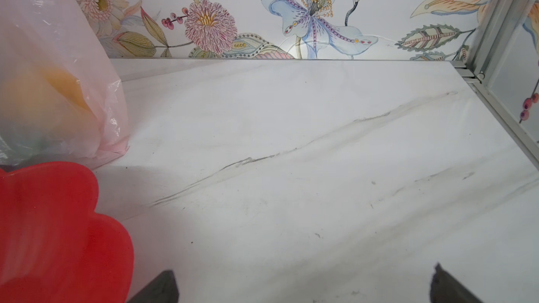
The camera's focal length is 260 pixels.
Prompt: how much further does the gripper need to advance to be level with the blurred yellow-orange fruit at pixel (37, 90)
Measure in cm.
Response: The fingertips would come level with the blurred yellow-orange fruit at pixel (37, 90) after a forward move of 17.1 centimeters.

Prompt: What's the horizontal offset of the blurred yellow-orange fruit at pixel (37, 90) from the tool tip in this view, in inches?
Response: To line the gripper up with the blurred yellow-orange fruit at pixel (37, 90), it needs to move 9.9 inches to the left.

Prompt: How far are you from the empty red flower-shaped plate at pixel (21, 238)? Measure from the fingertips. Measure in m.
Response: Distance from the claw tips to the empty red flower-shaped plate at pixel (21, 238) is estimated at 0.220 meters.

